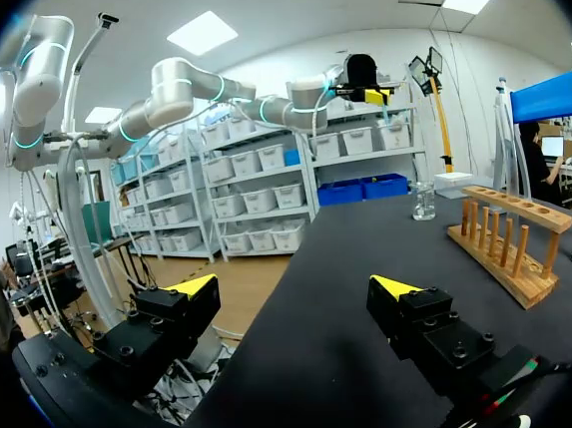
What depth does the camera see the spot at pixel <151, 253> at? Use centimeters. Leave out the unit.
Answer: 307.6
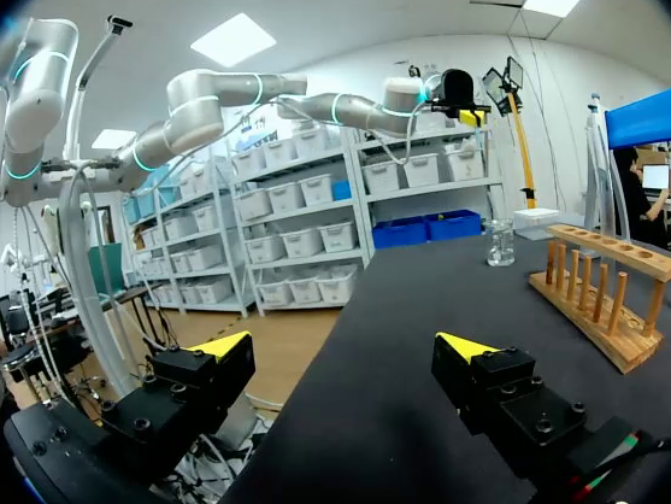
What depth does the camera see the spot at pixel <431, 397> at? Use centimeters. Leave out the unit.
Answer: 17.0
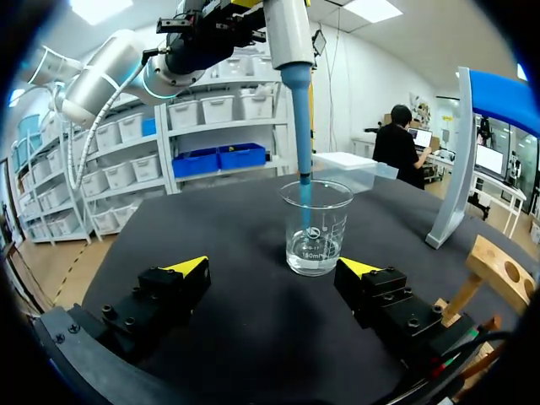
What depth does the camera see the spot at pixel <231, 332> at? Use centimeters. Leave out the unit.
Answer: 10.9
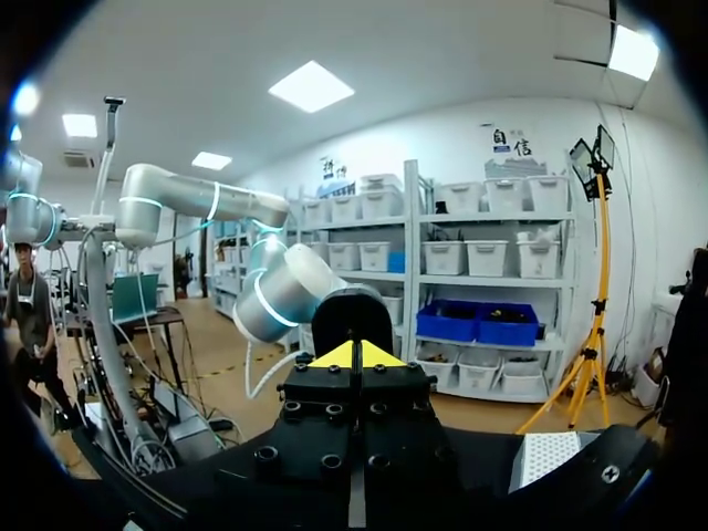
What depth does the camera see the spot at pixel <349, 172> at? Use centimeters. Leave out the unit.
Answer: 257.4
